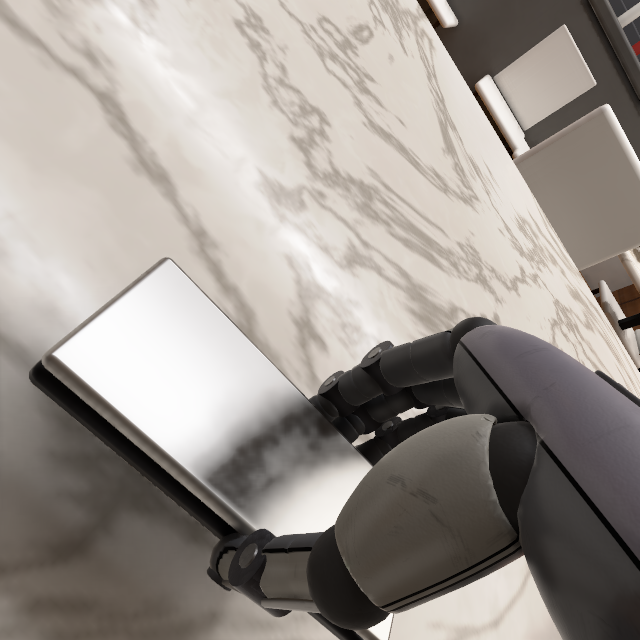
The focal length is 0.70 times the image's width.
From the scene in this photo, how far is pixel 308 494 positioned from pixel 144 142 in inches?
7.13

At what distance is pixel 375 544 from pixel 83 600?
108mm

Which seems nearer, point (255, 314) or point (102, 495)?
point (102, 495)

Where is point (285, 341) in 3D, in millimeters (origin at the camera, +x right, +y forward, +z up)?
(-18, 238, -11)

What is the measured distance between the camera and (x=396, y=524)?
0.08 m

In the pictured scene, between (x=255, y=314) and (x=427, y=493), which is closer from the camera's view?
(x=427, y=493)

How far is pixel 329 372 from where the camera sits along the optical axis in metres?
0.25

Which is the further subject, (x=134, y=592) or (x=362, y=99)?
(x=362, y=99)

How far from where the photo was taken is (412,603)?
0.262ft

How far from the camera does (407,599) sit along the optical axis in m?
0.08

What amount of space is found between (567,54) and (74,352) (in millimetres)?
3300

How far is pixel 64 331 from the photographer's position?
0.16 metres

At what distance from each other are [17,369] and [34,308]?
23 millimetres

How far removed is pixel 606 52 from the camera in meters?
2.55

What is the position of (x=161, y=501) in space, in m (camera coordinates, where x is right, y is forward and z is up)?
(-0.057, 0.163, -0.065)

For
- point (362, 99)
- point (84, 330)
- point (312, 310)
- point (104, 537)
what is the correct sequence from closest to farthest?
point (84, 330) < point (104, 537) < point (312, 310) < point (362, 99)

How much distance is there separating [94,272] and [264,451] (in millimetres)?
101

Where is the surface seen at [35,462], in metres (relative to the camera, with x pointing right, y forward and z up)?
(-0.088, 0.141, -0.044)

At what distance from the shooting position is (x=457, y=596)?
0.852 ft

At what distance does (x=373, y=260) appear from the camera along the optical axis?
336 millimetres

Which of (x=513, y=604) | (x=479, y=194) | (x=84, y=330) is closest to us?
(x=84, y=330)

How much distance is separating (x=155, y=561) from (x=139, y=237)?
0.13m

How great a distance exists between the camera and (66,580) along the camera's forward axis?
0.14 metres
